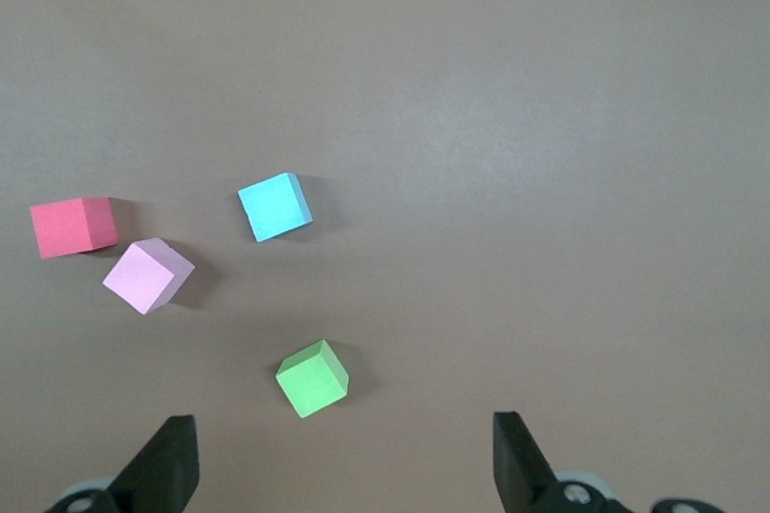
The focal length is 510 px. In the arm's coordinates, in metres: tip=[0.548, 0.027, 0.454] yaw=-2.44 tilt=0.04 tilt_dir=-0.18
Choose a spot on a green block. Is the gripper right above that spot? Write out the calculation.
Green block: at (312, 377)
Spot straight below the gripper: (377, 253)
Error right in the image ≈ -0.075 m
Error up in the image ≈ -0.133 m
Image right, in the arm's axes = (cos(yaw), sin(yaw)) = (cos(-2.44), sin(-2.44)) = (-0.764, -0.645)
Image up, in the arm's axes = (-sin(yaw), cos(yaw)) = (0.645, -0.764)
Move = error right × image right + error up × image up = -0.075 × (-0.764, -0.645) + (-0.133) × (0.645, -0.764) = (-0.028, 0.150) m
Goal = tip + move = (0.548, 0.027) + (-0.028, 0.150) = (0.520, 0.177) m
Distance to move = √((-0.028)² + 0.150²) = 0.153 m
Lined up (within 0.02 m)? 0.153 ≥ 0.02, so no
